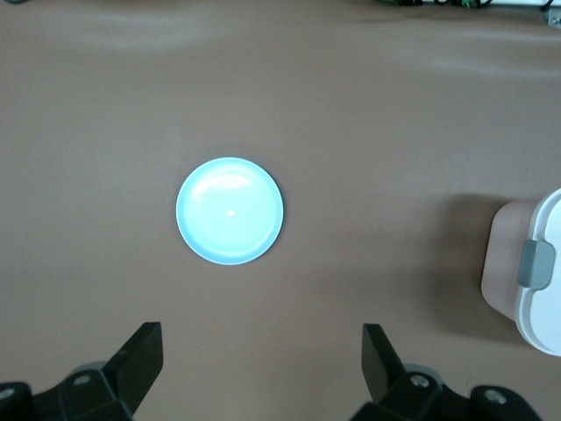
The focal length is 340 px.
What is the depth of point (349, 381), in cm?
61.8
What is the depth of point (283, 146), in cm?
60.2
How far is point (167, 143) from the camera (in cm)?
60.2
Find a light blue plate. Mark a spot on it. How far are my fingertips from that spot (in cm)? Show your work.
Where the fingertips would meet: at (261, 342), depth ≈ 16.4 cm
Light blue plate: at (229, 210), depth ≈ 59.9 cm
Forward = object depth − fingertip depth = 59.9 − 16.4 = 43.5 cm
Right of the fingertips ≈ -8.5 cm
Down from the fingertips ≈ -7.0 cm
Distance = √(forward² + right² + down²) = √(43.5² + (-8.5)² + (-7.0)²) = 44.9 cm
